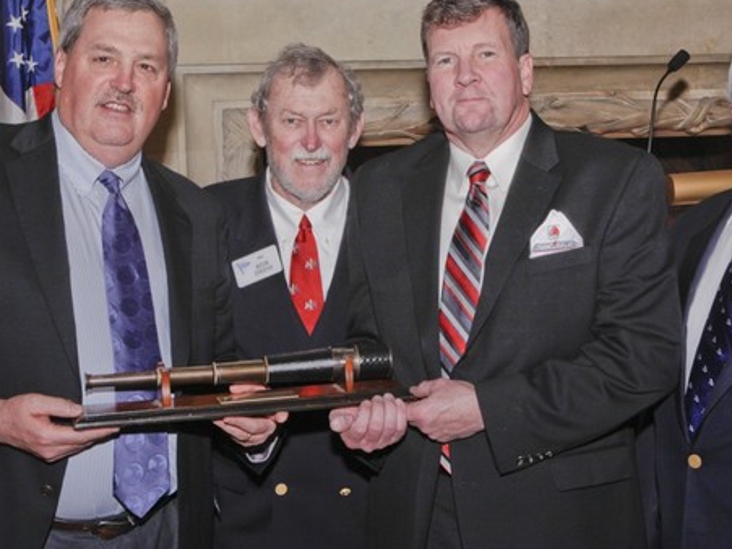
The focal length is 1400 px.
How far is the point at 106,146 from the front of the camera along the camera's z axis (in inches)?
122

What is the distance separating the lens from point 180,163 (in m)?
4.99

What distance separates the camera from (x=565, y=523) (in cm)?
303

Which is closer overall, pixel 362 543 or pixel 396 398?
pixel 396 398

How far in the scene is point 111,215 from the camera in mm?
3088

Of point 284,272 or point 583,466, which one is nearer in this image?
point 583,466

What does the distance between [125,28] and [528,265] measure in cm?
103

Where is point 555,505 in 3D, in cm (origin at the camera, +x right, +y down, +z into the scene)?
(41, 50, 303)

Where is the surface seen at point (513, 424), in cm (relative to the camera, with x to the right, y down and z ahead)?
(31, 32, 296)

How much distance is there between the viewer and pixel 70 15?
10.4 ft

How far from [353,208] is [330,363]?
71 centimetres

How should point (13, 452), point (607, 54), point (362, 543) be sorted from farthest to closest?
1. point (607, 54)
2. point (362, 543)
3. point (13, 452)

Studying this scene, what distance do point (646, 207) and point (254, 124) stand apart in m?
1.24

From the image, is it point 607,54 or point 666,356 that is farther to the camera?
point 607,54

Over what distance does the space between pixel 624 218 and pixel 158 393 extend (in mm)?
1073

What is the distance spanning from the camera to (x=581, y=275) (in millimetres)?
3039

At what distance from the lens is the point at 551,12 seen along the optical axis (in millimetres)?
5128

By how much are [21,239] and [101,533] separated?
64cm

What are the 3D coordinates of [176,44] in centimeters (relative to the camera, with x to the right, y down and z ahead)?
(-44, -54, 329)

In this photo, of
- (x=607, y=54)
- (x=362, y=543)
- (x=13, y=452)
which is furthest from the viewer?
(x=607, y=54)

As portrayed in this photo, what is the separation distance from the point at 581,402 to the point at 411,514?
457mm

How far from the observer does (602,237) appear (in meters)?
3.05

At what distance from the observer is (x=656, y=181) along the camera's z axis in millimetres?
3097
